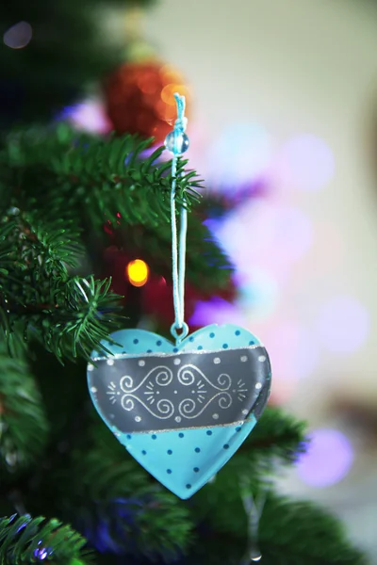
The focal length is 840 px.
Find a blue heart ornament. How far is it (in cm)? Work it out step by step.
Location: (182, 398)
Endpoints: (97, 408), (269, 389)
Size in the image = √((269 − 97)² + (408 − 389)²) = 173 px
True size ≈ 7.1 cm
Distance from the camera = focal length × true size / size in the image = 840 × 7.1 / 173 = 34.5 cm
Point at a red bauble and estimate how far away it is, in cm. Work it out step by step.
Location: (143, 99)
Endpoints: (115, 130), (172, 68)
Size in the image = √((172 − 115)² + (130 − 68)²) = 84 px
True size ≈ 5.4 cm
Distance from the camera = focal length × true size / size in the image = 840 × 5.4 / 84 = 54.0 cm
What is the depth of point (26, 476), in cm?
39.7
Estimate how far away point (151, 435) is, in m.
0.353
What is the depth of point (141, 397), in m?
0.349
